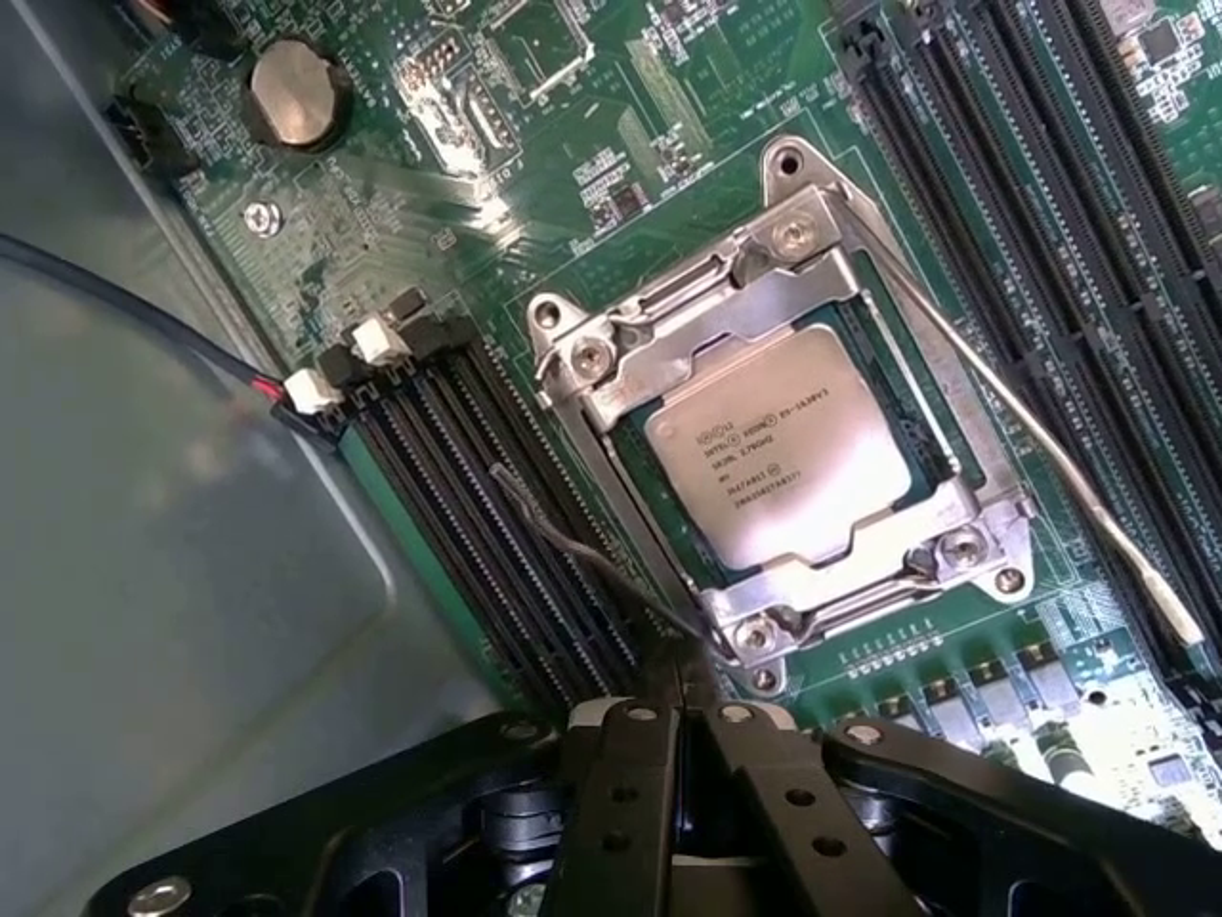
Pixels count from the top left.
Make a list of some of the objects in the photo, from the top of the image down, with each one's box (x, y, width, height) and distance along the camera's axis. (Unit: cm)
1. green motherboard: [116, 0, 1106, 842], 15.6 cm
2. black RAM slot: [842, 15, 348, 665], 13.5 cm
3. black RAM slot: [913, 32, 309, 610], 13.2 cm
4. metal CPU socket bracket: [527, 136, 508, 559], 14.2 cm
5. silver screw: [242, 201, 41, 38], 17.0 cm
6. silver screw: [771, 214, 46, 46], 14.1 cm
7. white plastic connector: [353, 315, 56, 50], 15.2 cm
8. silver screw: [573, 338, 40, 42], 15.7 cm
9. white plastic connector: [284, 369, 60, 46], 15.8 cm
10. black RAM slot: [359, 415, 202, 292], 17.4 cm
11. silver screw: [938, 527, 51, 44], 15.0 cm
12. silver screw: [995, 567, 30, 27], 15.5 cm
13. silver screw: [846, 724, 38, 21], 10.7 cm

